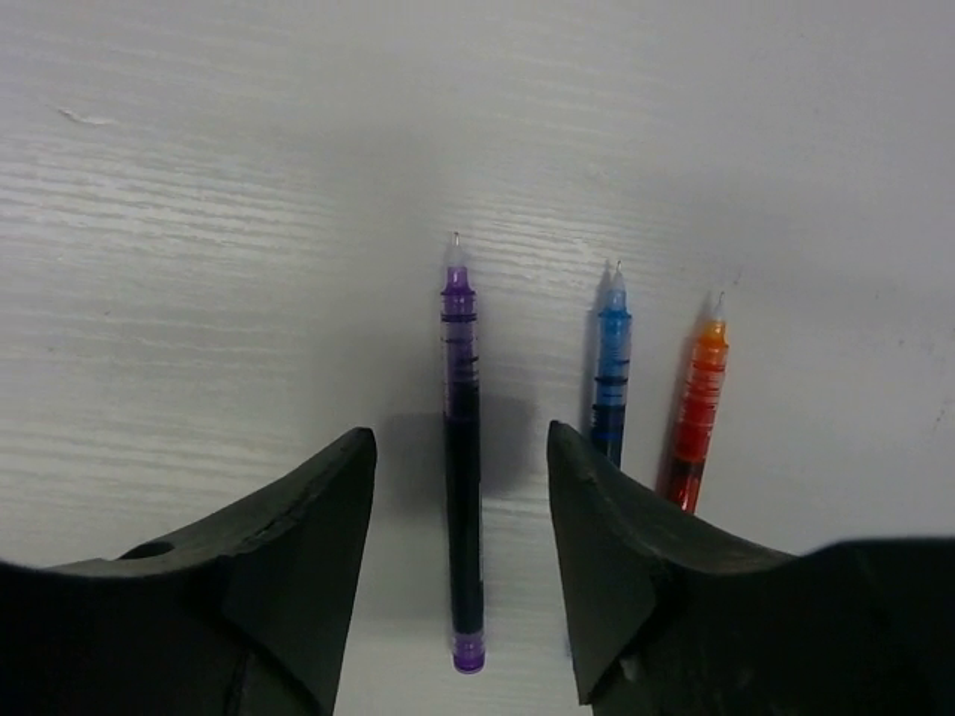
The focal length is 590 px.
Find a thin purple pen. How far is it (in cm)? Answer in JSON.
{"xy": [463, 492], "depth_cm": 15.7}
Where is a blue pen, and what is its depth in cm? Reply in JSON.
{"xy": [611, 366], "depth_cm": 15.6}
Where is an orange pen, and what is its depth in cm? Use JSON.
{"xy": [697, 403], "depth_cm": 16.2}
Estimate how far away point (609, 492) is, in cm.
9.6
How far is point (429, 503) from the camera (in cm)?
16.2
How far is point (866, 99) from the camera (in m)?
0.157
